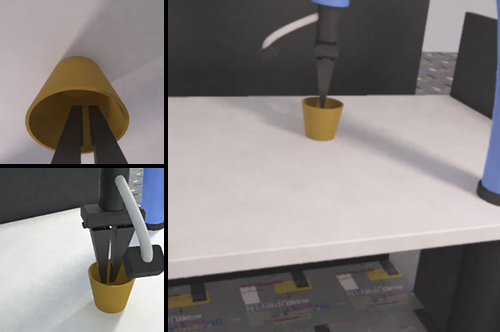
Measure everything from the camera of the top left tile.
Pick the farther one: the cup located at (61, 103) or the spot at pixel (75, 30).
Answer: The cup located at (61, 103).
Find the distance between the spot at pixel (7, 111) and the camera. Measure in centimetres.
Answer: 22.6 centimetres.
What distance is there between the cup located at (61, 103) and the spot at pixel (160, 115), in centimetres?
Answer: 16.0 centimetres.
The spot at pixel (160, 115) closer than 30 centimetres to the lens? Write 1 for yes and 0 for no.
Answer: 1
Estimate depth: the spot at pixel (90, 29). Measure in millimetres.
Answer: 159 millimetres.
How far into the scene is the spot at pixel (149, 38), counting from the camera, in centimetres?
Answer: 16.7 centimetres.
